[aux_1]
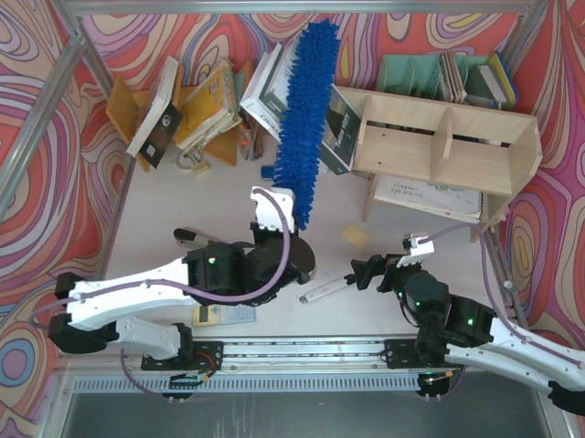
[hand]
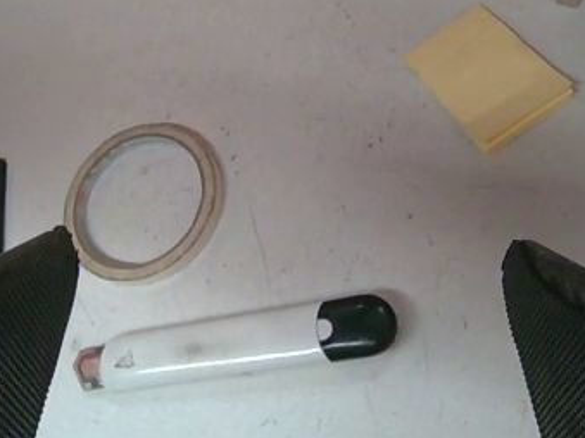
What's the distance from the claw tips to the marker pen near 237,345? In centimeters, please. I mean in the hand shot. 17.9
